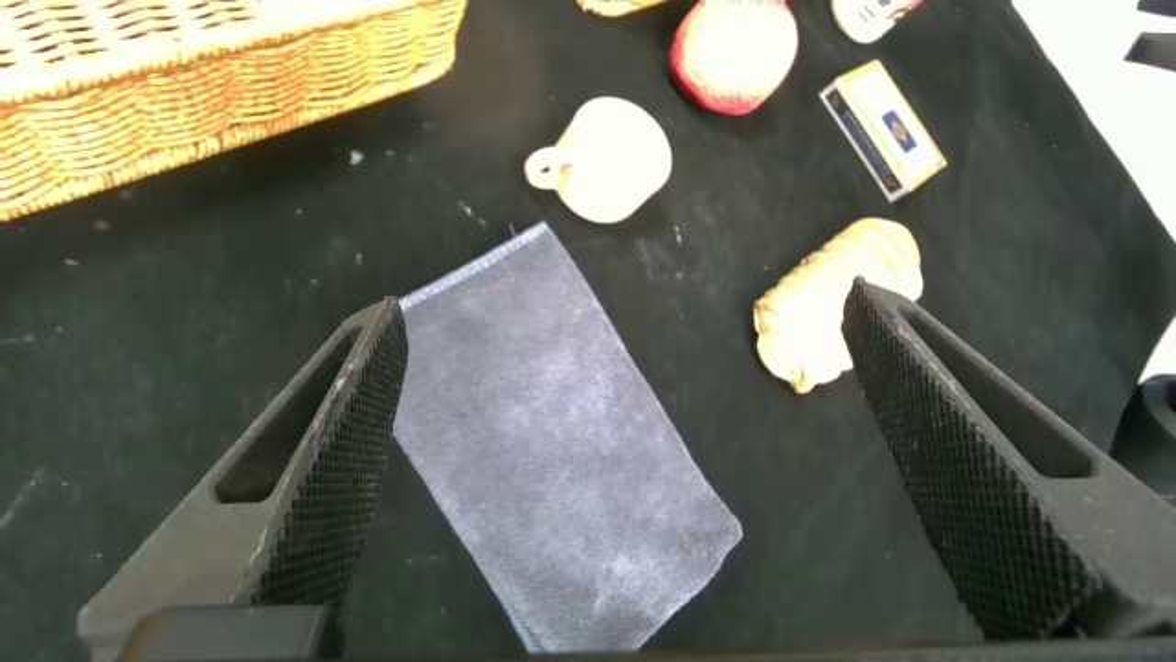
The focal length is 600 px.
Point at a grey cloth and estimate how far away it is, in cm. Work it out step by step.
Position in the image: (598, 530)
Opposite edges: (439, 281), (658, 625)
Size in the image = sqrt((658 - 439)^2 + (625 - 281)^2) = 408 px
Actual size: about 17.8 cm
Depth = focal length * actual size / size in the image = 600 * 17.8 / 408 = 26.2 cm
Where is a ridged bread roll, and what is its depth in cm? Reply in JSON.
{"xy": [871, 251], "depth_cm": 35.8}
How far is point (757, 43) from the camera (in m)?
0.34
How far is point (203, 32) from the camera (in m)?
0.19
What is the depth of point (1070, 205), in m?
0.54
